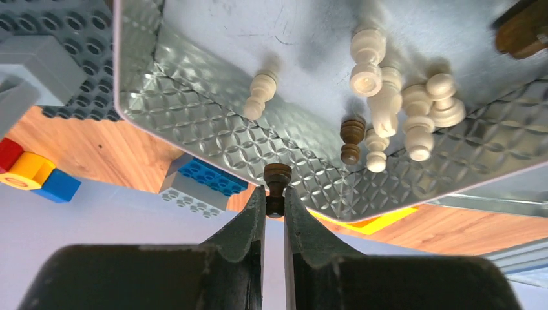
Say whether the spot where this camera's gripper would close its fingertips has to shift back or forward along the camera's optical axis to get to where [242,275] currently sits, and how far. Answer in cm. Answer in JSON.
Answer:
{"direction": "back", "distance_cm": 10.3}

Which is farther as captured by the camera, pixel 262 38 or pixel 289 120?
pixel 289 120

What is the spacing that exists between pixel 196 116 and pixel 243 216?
105 mm

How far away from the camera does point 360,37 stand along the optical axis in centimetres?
13.0

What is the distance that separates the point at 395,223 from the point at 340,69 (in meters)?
0.25

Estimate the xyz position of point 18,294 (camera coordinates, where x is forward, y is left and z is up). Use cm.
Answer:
(33.6, 31.6, -16.5)

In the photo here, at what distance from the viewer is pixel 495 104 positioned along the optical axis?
0.14 metres

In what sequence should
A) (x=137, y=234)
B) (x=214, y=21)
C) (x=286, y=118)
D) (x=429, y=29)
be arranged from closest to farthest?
(x=429, y=29) → (x=214, y=21) → (x=286, y=118) → (x=137, y=234)

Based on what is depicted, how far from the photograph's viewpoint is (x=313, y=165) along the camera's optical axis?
0.709 ft

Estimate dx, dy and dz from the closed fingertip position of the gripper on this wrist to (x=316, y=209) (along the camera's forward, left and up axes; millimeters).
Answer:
(49, -28, -19)

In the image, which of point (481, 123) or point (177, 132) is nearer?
point (481, 123)

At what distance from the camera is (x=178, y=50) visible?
17.1 centimetres

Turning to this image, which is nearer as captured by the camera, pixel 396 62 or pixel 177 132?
pixel 396 62

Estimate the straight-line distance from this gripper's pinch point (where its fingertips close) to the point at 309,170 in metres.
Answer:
0.07

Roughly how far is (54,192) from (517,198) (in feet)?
1.73

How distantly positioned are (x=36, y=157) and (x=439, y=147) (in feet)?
1.42

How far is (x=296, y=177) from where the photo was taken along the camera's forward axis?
0.20m

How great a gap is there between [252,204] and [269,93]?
79 mm

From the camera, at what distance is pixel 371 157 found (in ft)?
0.57

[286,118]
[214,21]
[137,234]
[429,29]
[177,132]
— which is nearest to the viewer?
[429,29]

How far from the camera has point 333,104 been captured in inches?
7.13

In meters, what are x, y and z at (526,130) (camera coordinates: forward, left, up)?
(0.125, -0.112, 0.012)

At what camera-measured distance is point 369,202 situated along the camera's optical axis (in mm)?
195

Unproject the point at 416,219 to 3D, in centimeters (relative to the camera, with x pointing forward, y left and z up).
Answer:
(32.6, -16.1, -7.3)

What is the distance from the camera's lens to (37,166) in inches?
13.41

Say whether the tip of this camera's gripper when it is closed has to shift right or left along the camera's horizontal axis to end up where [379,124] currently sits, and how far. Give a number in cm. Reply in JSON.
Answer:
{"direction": "right", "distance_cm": 4.8}

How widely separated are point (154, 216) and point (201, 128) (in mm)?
279
